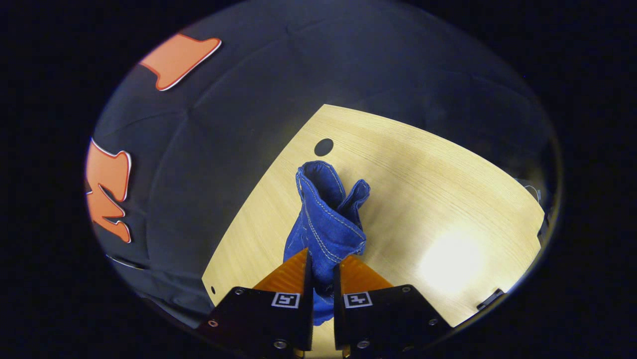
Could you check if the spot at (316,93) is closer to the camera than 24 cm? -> No.
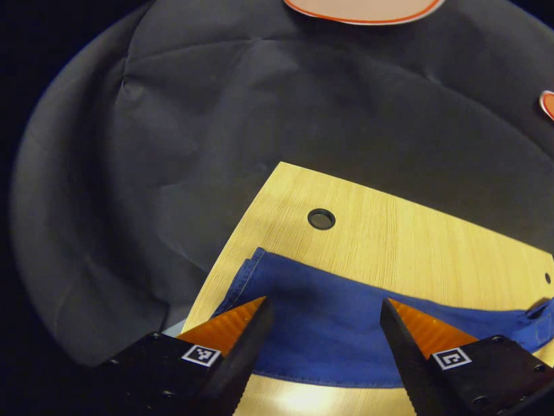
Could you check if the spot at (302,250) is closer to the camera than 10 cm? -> No.
